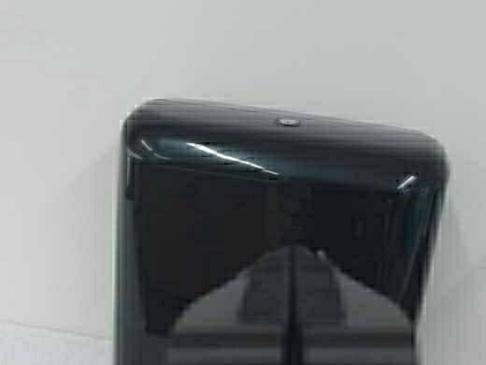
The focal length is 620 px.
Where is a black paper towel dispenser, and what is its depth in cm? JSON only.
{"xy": [281, 207], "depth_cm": 53.5}
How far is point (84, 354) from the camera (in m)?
0.779
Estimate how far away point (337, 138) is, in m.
0.557
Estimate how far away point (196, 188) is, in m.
0.539
